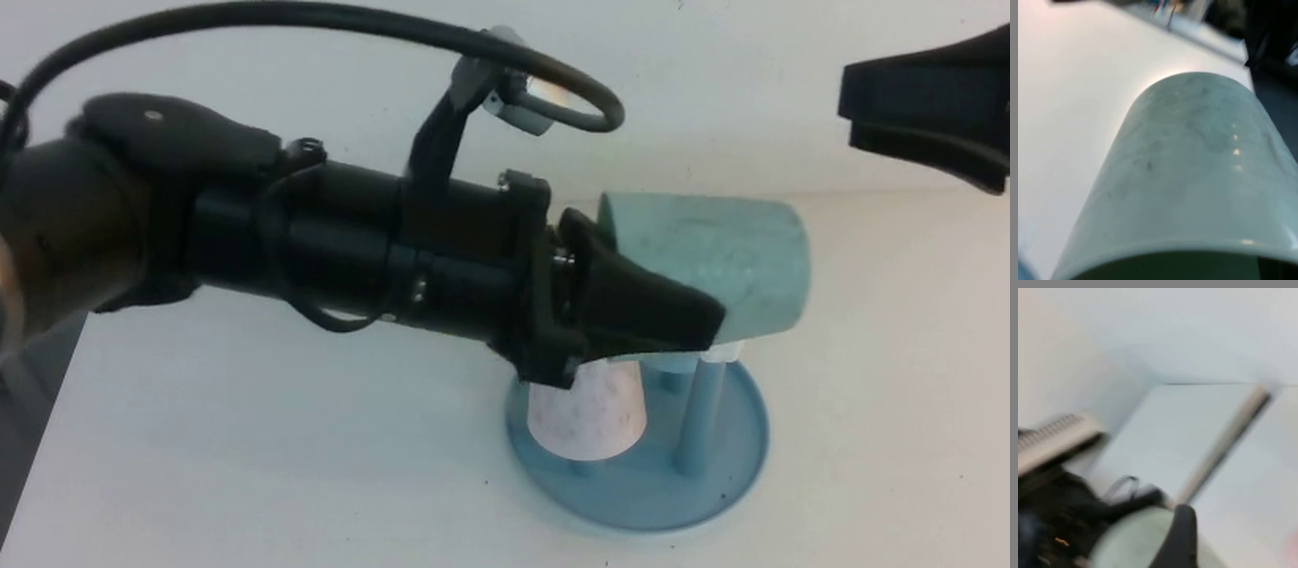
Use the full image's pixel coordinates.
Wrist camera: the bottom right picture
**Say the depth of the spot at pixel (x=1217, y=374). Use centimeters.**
87.9

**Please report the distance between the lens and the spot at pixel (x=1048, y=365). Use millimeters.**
1181

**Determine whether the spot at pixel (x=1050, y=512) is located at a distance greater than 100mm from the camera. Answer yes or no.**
yes

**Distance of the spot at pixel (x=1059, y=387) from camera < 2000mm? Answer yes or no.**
yes

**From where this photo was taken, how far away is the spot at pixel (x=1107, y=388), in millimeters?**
1283

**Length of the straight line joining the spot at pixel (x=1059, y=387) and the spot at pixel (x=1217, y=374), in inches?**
23.1

